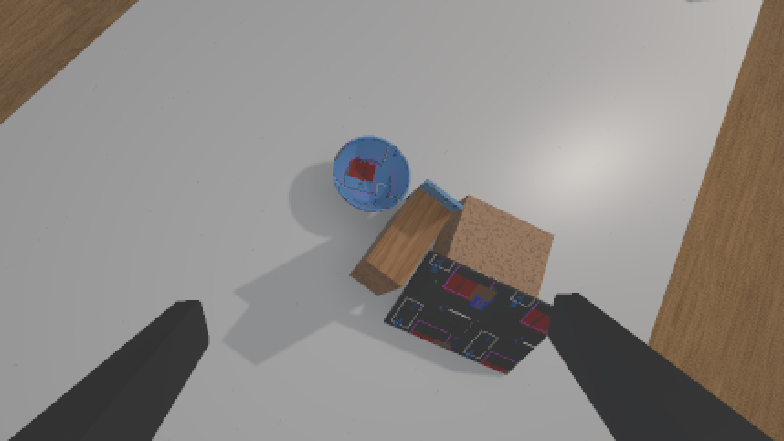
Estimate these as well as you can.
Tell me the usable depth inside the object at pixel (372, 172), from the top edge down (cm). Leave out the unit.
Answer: 3.7
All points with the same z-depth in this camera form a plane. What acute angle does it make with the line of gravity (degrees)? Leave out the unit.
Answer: 69
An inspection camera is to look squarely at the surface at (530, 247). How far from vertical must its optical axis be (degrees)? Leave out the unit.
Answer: 0
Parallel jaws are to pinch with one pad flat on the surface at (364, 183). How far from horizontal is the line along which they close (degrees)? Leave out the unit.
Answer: 90
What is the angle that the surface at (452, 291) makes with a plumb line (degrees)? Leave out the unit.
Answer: 41
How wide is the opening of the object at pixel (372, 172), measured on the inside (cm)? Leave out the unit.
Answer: 9.2
